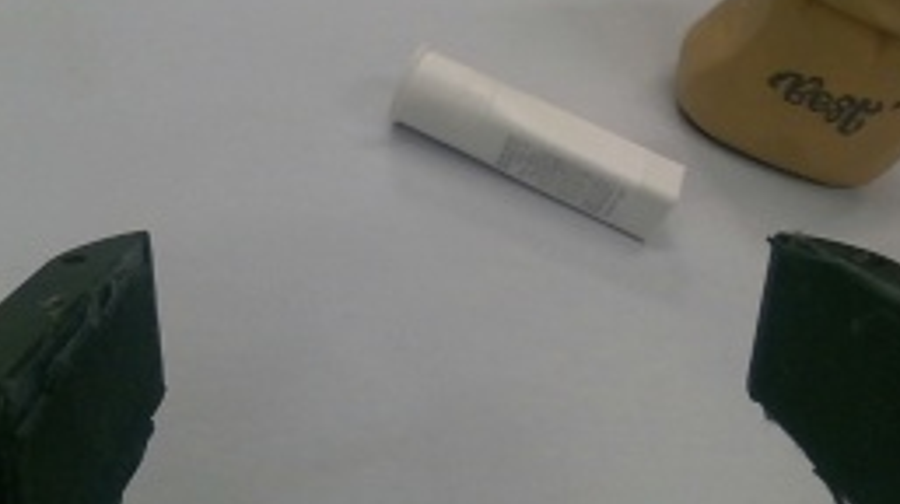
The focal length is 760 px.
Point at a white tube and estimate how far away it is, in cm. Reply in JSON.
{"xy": [541, 145], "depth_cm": 22.6}
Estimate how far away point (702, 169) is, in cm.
26.4
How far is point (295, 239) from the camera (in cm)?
20.8
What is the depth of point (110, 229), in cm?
19.8
